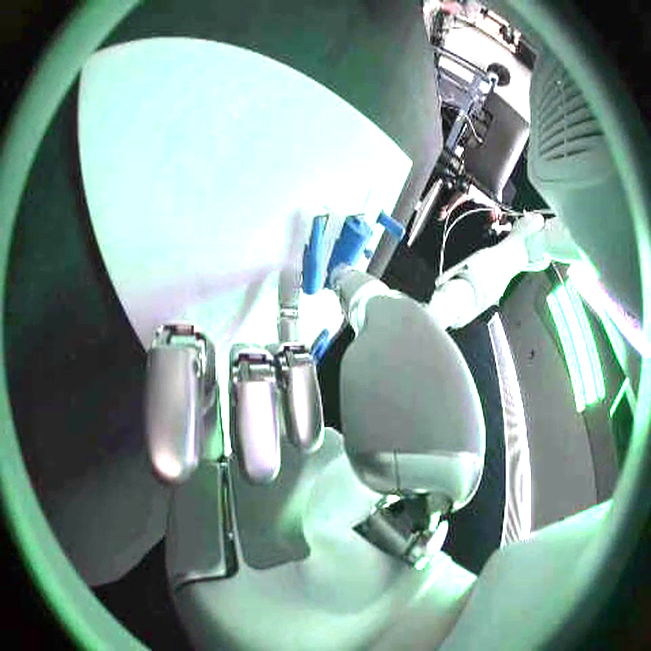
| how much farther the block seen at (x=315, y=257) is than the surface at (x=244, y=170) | 6 cm. |
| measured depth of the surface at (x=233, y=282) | 10 cm. |
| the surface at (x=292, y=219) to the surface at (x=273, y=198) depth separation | 2 cm. |
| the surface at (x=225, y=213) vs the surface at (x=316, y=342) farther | The surface at (x=316, y=342). |
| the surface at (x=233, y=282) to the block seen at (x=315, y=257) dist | 6 cm. |
